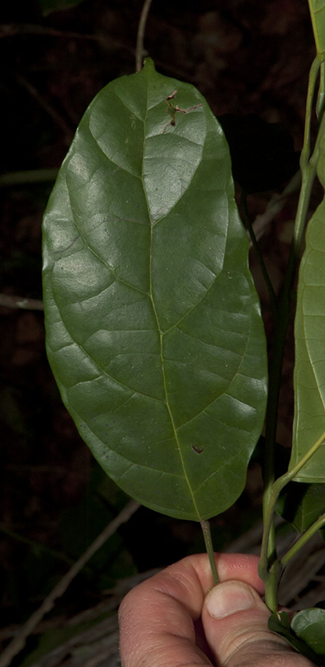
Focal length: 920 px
Jaw opening for the leaf petiole at [209, 550]? Answer: My estimate is 0.2 centimeters.
How far is the leaf petiole at [209, 550] from where the picture was taken? Answer: I'd say 29.6 centimeters.
